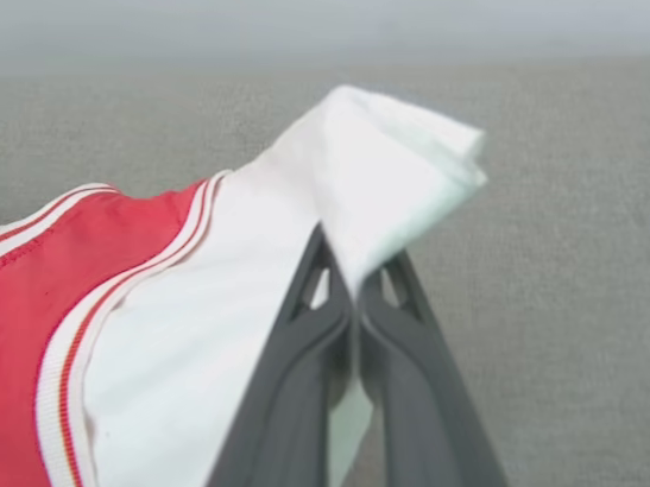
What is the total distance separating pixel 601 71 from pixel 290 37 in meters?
0.328

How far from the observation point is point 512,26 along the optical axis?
555mm

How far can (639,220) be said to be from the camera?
308 mm

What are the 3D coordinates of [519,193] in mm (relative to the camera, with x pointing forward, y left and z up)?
(324, -111, 29)

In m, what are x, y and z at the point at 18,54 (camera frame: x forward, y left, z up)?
(0.666, 0.356, 0.221)

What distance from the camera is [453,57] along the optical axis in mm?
594

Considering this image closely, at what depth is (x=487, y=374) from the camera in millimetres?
269

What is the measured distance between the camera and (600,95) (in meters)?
0.370

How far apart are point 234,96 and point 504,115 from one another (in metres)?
0.186

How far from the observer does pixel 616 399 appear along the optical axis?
25.7 centimetres

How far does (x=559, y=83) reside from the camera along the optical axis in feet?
1.247

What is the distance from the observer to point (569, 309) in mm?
283

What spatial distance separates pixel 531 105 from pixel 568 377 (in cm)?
18.6

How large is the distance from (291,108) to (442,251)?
15.2cm

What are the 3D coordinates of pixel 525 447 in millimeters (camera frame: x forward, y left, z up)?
(251, -86, -87)

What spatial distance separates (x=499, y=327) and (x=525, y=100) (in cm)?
17.0

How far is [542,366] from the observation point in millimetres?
268
